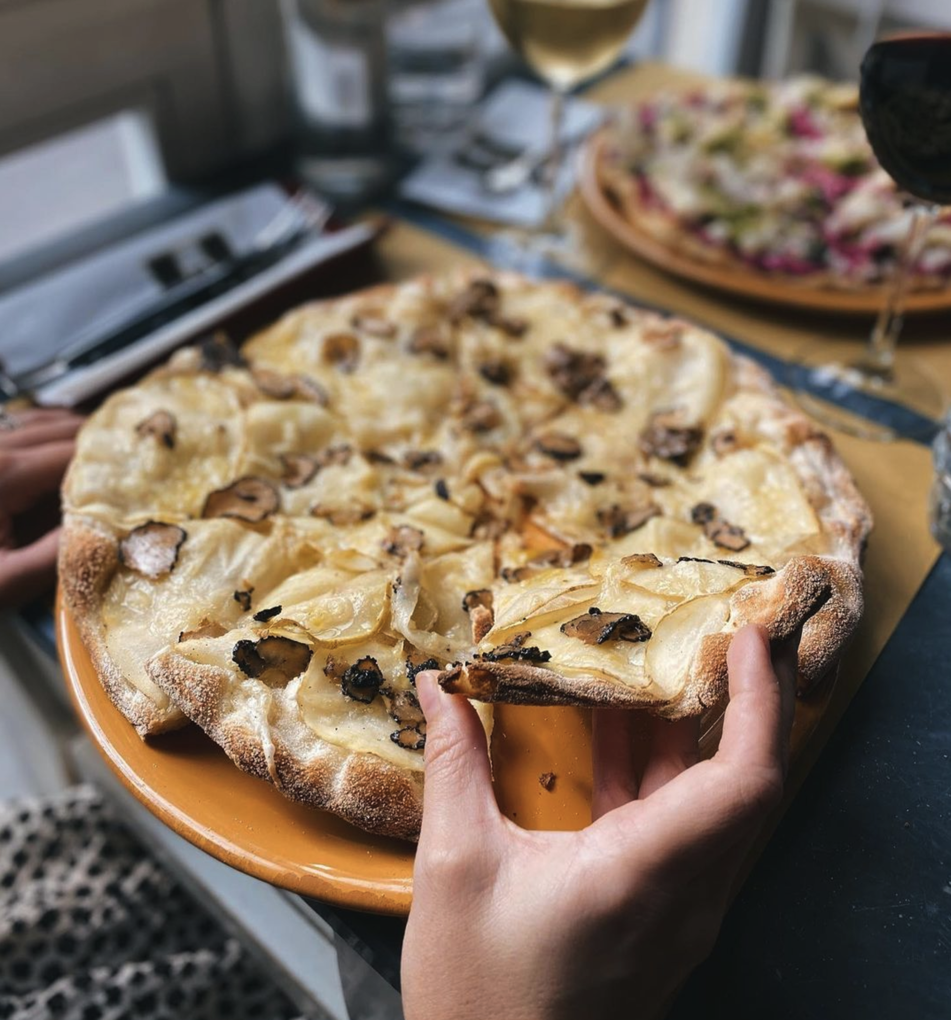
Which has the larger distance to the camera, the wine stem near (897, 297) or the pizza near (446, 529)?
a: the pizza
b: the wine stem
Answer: b
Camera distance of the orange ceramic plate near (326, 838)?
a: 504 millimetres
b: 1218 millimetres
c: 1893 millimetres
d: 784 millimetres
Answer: a
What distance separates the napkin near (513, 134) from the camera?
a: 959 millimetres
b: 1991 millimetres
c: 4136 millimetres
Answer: a
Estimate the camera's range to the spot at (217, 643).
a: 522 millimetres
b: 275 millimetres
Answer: a
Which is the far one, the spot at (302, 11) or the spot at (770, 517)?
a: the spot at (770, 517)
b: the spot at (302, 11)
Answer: b
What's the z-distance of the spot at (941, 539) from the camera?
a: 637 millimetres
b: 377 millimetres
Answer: a
